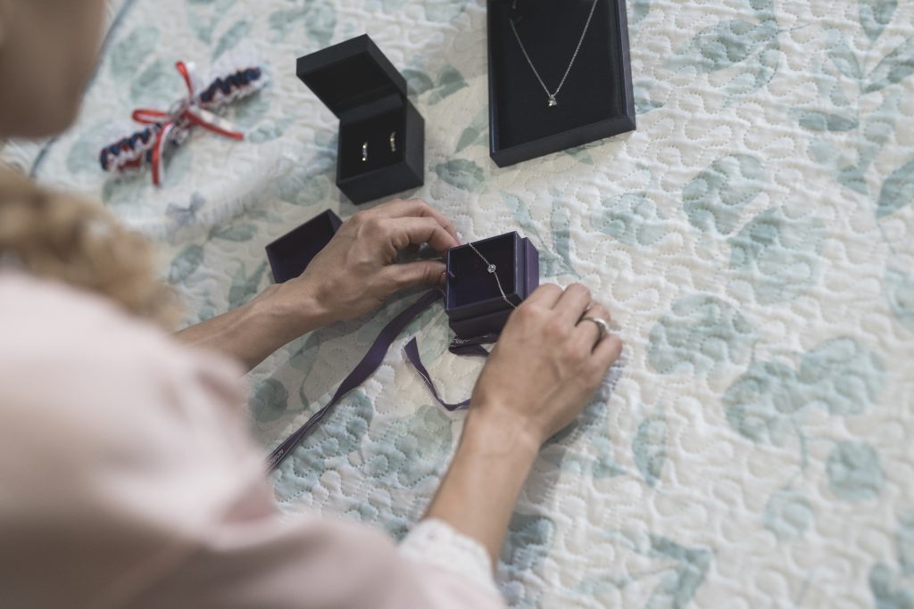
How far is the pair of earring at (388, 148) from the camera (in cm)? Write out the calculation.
Endpoints: (361, 153), (398, 143)
Real size ≈ 4.8 cm
Size in the image = sqrt((398 - 361)^2 + (153 - 143)^2) = 38 px
Focal length ≈ 770 px
Distance = focal length * real size / size in the image = 770 * 4.8 / 38 = 97.3 cm
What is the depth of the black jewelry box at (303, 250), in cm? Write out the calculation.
Endpoints: (269, 266), (342, 222)
Real size ≈ 10.6 cm
Size in the image = sqrt((342 - 269)^2 + (266 - 222)^2) = 85 px
Distance = focal length * real size / size in the image = 770 * 10.6 / 85 = 96.0 cm
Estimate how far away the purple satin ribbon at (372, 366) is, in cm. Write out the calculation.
Endpoints: (435, 289), (274, 469)
Real size ≈ 27.5 cm
Size in the image = sqrt((435 - 274)^2 + (469 - 289)^2) = 241 px
Distance = focal length * real size / size in the image = 770 * 27.5 / 241 = 87.9 cm
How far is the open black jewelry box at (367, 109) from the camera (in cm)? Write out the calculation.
Endpoints: (341, 42), (396, 193)
Real size ≈ 20.2 cm
Size in the image = sqrt((396 - 341)^2 + (193 - 42)^2) = 161 px
Distance = focal length * real size / size in the image = 770 * 20.2 / 161 = 96.6 cm
